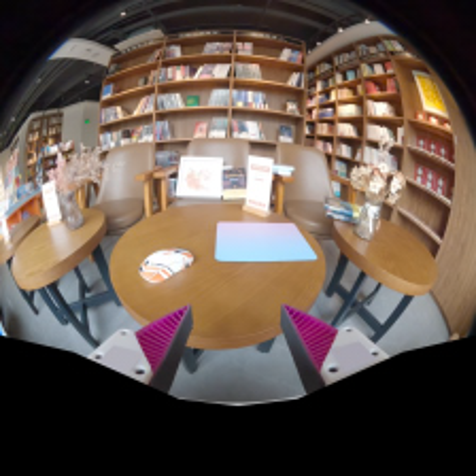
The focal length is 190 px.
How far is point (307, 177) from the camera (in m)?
1.255
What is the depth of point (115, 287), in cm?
32.3
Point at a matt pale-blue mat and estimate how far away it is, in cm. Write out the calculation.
Position in the image: (264, 243)
Endpoints: (215, 241), (304, 241)
Span in pixels = 304 - 215 = 89 px
True span: about 26.2 cm
Distance from the camera = focal length * true span / span in pixels = 190 * 26.2 / 89 = 55.9 cm
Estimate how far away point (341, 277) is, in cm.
91.7
